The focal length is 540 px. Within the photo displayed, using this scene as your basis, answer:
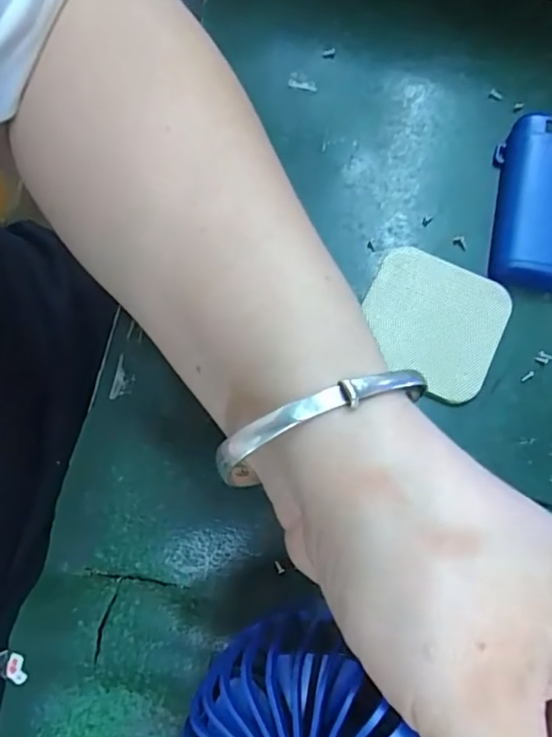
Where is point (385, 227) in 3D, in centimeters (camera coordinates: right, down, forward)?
(5.5, -6.7, 27.7)

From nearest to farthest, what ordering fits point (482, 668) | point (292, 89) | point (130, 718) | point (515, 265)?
point (482, 668) < point (130, 718) < point (515, 265) < point (292, 89)

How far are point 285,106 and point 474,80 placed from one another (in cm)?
10.5

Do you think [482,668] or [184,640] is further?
[184,640]

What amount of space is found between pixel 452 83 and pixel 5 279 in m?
0.311

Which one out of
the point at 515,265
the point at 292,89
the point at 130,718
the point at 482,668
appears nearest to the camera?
the point at 482,668

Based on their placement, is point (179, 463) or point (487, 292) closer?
point (179, 463)

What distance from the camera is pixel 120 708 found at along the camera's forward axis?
19.7cm

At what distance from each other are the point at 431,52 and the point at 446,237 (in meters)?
0.115

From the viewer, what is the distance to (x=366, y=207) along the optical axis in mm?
280

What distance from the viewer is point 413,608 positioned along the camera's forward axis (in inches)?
4.09

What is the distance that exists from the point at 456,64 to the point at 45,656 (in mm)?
352

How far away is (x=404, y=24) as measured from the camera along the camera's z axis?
0.325 metres

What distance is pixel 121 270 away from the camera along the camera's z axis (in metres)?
0.200

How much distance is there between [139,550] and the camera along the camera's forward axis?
216 millimetres

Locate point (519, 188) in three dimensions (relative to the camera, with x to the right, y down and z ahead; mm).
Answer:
(119, -85, 271)

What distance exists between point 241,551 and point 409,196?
193 millimetres

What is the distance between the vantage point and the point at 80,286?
42.6 cm

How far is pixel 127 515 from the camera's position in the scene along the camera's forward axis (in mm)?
219

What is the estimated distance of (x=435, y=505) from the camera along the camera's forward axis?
0.372ft

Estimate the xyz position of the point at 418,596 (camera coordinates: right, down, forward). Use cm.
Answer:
(3.0, 4.7, 10.5)

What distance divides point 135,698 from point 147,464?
92mm

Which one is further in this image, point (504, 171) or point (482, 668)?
point (504, 171)
